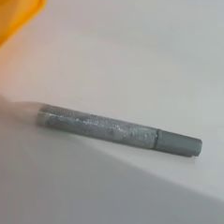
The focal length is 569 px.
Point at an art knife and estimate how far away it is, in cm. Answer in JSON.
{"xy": [119, 131], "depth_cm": 37.8}
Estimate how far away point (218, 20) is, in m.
0.578
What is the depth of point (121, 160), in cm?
37.0
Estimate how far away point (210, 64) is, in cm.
50.1
